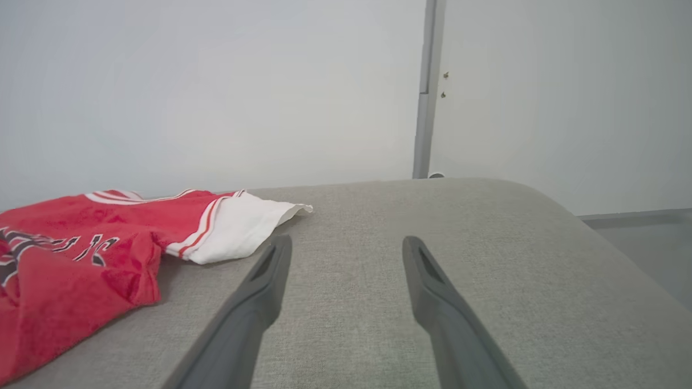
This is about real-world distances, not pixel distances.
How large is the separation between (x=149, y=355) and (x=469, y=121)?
616mm

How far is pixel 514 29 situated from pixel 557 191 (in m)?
0.412

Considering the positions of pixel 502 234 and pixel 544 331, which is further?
pixel 502 234

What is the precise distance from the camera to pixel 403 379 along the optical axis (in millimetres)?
177

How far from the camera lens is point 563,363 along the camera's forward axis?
0.185 m

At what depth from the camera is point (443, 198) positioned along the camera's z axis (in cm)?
36.8

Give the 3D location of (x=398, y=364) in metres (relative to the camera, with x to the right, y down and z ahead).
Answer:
(0.034, 0.113, 0.185)

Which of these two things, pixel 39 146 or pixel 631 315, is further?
pixel 39 146

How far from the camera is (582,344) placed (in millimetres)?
196

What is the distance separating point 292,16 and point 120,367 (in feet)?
1.603

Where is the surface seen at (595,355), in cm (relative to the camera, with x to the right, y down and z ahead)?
(17.4, 11.2, 19.0)

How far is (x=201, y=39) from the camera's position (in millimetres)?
448

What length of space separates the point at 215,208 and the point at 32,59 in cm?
46.7

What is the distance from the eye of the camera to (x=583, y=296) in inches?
9.14

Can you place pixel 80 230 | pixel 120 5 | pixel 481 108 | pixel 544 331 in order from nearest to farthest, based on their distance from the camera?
pixel 544 331 → pixel 80 230 → pixel 120 5 → pixel 481 108

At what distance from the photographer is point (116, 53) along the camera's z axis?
44.7cm

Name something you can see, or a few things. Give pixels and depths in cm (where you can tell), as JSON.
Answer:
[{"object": "garment", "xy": [65, 258]}, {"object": "door frame strip", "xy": [427, 87], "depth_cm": 53.4}]

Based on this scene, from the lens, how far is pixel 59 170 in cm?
54.3
